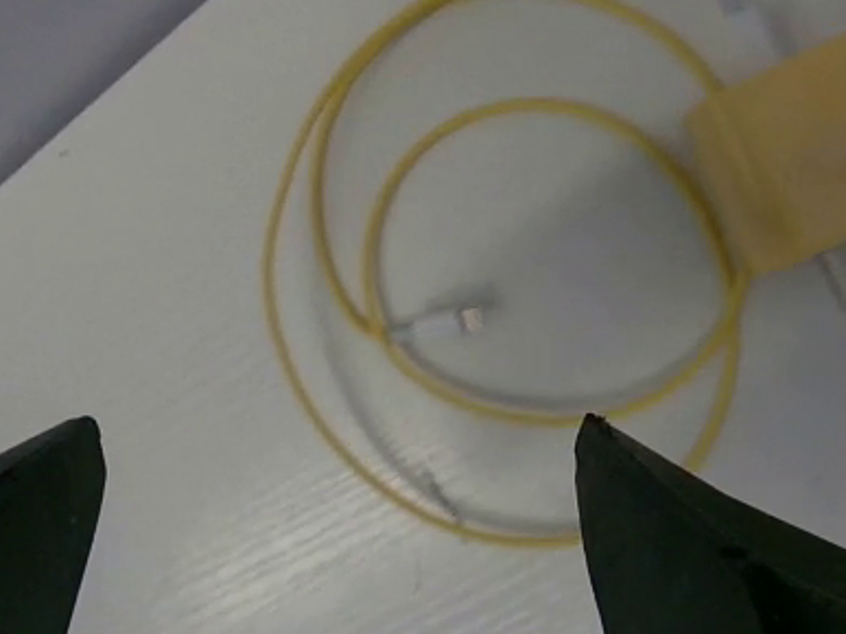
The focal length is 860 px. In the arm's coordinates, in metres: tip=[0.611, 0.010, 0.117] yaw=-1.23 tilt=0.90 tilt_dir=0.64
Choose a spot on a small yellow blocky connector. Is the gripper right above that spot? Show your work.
Small yellow blocky connector: pixel (816, 156)
Going straight down, the gripper lands at: (475, 391)
Error right in the image ≈ 0.083 m
Error up in the image ≈ 0.057 m
Image right, in the arm's axes = (cos(yaw), sin(yaw)) = (cos(-1.23), sin(-1.23)) = (0.334, -0.942)
Image up, in the arm's axes = (-sin(yaw), cos(yaw)) = (0.942, 0.334)
Move = error right · image right + error up · image up = 0.083 · (0.334, -0.942) + 0.057 · (0.942, 0.334) = (0.081, -0.059) m
Target = tip + move = (0.611, 0.010) + (0.081, -0.059) = (0.692, -0.049) m
Distance to move = √(0.081² + (-0.059)²) = 0.100 m
Lined up (within 0.02 m)? 0.100 ≥ 0.02, so no
